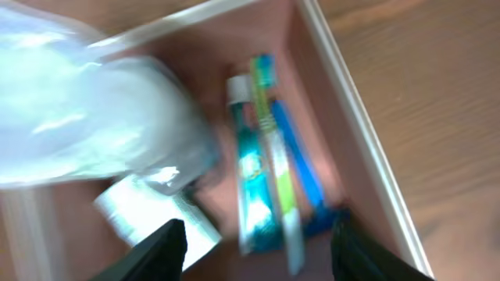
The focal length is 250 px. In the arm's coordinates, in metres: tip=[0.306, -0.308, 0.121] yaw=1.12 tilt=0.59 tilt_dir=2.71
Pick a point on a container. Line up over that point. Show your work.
Container: pixel (207, 38)
Going straight down, the gripper lands at: (252, 201)
Error right in the picture ≈ -0.031 m
Error up in the picture ≈ 0.115 m
Picture right, in the arm's axes = (cos(yaw), sin(yaw)) = (cos(1.12), sin(1.12)) = (0.436, 0.900)
Picture up, in the arm's axes = (-sin(yaw), cos(yaw)) = (-0.900, 0.436)
Move = error right × picture right + error up × picture up = -0.031 × (0.436, 0.900) + 0.115 × (-0.900, 0.436) = (-0.117, 0.022) m
Target = tip + move = (0.306, -0.308) + (-0.117, 0.022) = (0.189, -0.286) m
Distance to move = √((-0.117)² + 0.022²) = 0.119 m
Lined up before moving (within 0.02 m)? 0.119 ≥ 0.02, so no
